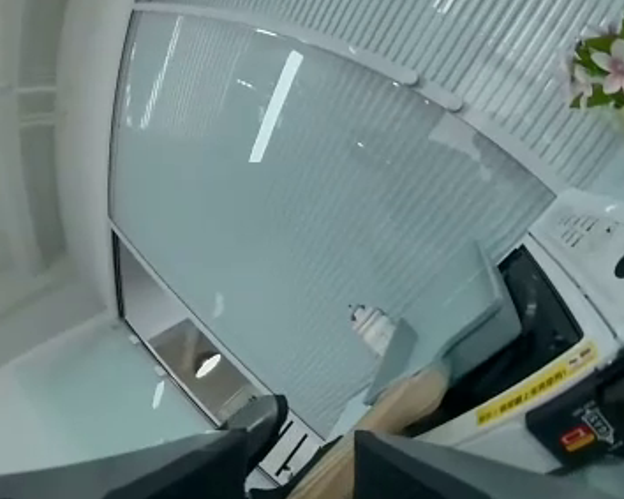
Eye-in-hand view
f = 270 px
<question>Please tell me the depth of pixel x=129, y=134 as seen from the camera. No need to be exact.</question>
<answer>Close to 105 centimetres.</answer>
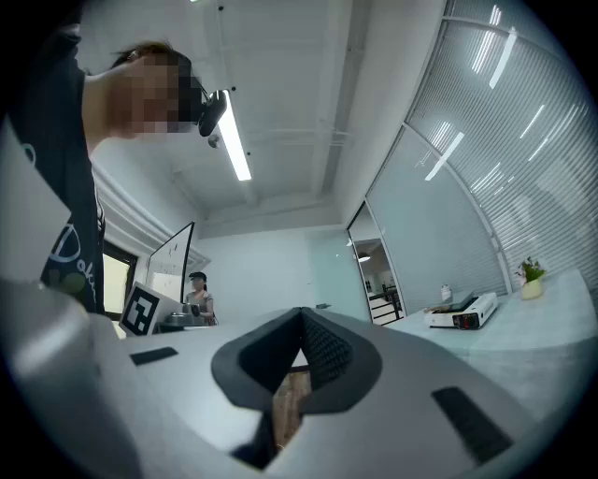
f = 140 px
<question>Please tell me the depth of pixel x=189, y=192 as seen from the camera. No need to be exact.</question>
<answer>Close to 249 centimetres.</answer>
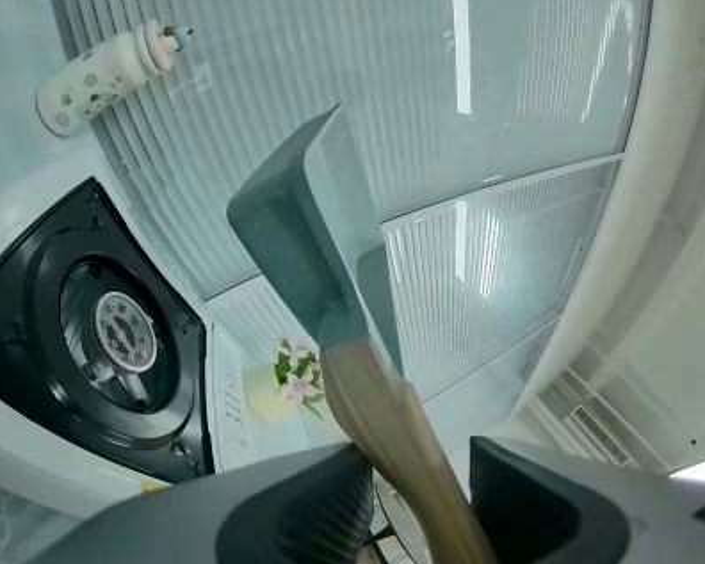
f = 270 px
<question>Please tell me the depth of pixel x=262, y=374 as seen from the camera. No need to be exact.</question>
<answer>Close to 57 centimetres.</answer>
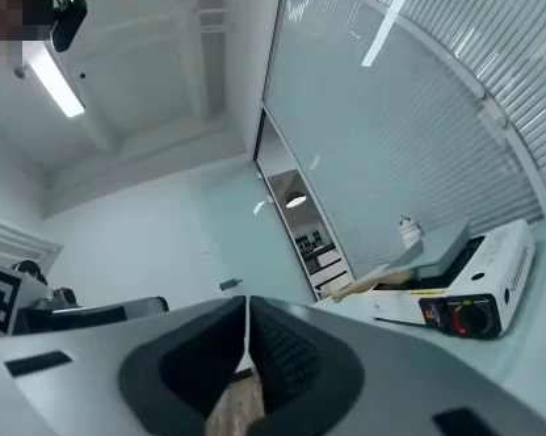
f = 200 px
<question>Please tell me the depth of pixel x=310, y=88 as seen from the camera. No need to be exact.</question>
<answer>Close to 105 centimetres.</answer>
